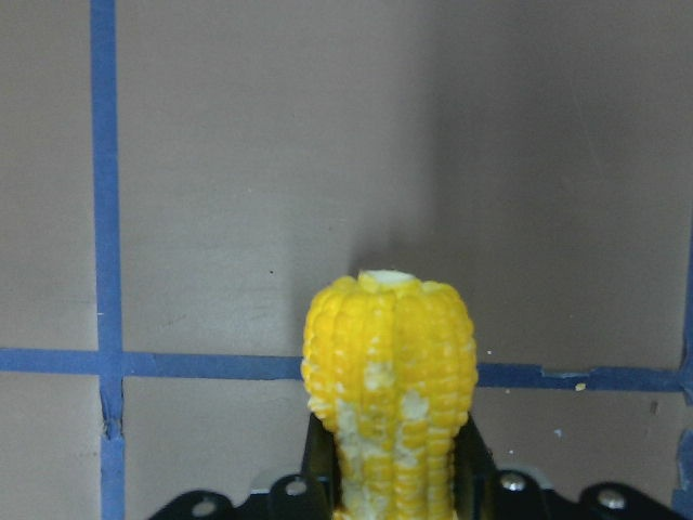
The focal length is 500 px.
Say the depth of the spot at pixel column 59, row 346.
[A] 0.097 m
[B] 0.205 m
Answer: B
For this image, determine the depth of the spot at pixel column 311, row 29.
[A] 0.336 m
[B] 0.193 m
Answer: B
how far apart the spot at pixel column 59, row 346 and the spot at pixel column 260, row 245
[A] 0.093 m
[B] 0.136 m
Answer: A
